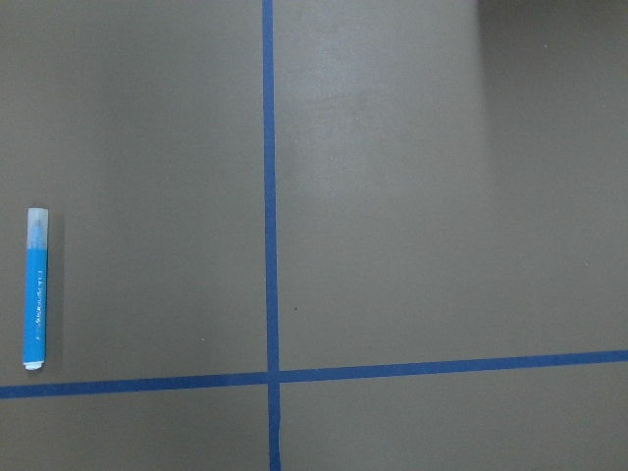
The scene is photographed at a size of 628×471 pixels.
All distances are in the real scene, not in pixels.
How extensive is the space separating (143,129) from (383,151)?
8.74 inches

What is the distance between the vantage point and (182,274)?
0.395 m

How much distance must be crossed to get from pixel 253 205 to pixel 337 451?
0.735 feet

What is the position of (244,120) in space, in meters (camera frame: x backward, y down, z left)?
(-0.422, -0.106, 0.065)

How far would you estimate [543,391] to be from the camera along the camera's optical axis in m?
0.403

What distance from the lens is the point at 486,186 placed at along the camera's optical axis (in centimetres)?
42.9

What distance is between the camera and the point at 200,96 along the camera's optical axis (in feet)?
1.387

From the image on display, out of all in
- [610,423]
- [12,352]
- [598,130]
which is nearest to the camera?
[12,352]

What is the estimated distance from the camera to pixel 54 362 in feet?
1.232

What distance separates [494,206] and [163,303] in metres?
0.314

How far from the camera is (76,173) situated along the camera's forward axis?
0.402 metres

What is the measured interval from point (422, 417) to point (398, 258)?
13.9 centimetres

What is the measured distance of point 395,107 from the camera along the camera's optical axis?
436 mm

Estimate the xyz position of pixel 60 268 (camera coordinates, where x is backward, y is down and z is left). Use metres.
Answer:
(-0.388, 0.030, 0.218)

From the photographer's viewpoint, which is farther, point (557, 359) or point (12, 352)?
point (557, 359)

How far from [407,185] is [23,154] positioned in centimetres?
34.8

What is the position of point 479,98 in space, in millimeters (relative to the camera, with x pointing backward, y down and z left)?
(-444, -133, -162)

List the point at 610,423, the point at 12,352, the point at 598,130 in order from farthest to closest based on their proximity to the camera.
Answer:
the point at 598,130
the point at 610,423
the point at 12,352

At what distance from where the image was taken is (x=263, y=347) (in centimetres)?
39.0

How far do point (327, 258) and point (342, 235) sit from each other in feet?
0.083

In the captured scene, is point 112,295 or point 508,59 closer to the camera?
point 112,295

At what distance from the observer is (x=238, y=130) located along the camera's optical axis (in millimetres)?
420

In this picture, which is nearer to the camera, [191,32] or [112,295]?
[112,295]
